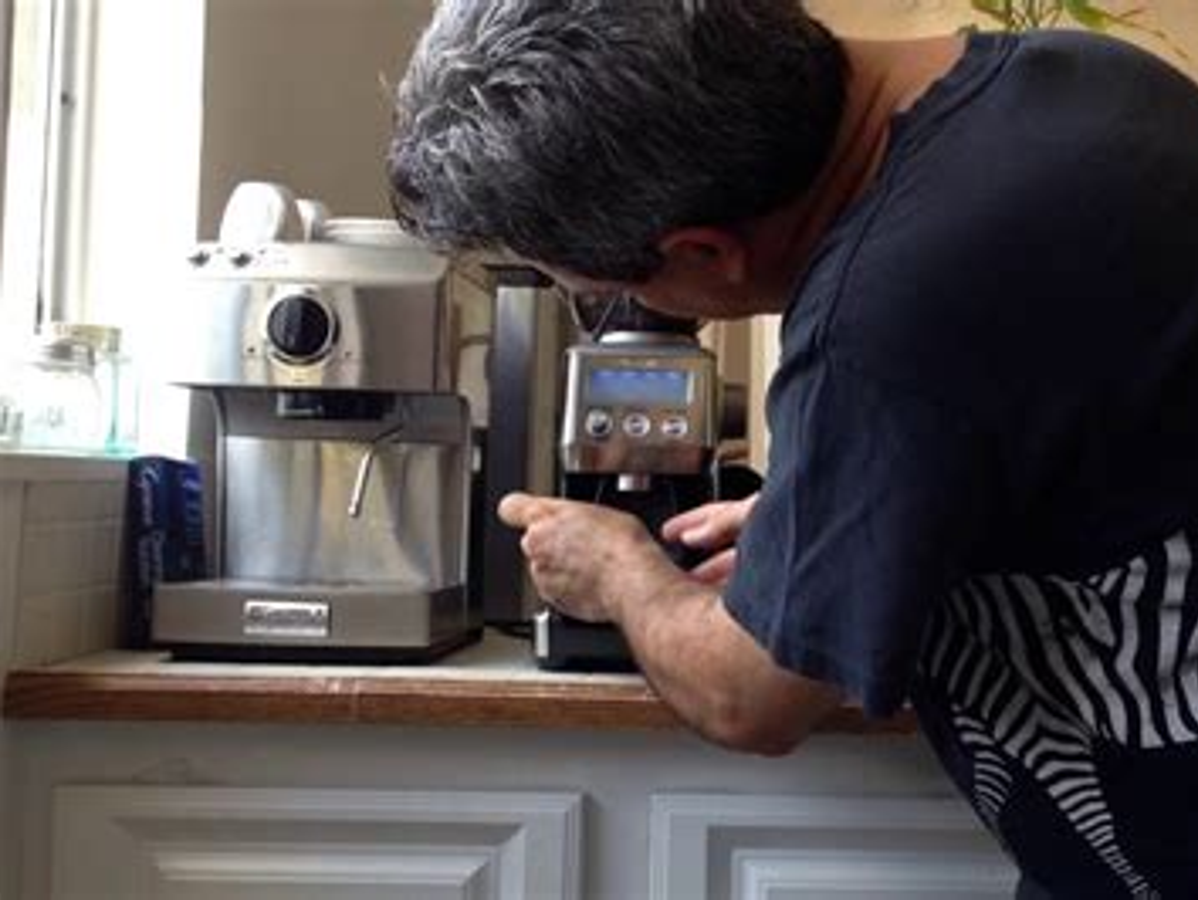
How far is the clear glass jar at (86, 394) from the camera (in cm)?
140.9
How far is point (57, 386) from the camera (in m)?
1.34
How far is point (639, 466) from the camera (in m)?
1.20
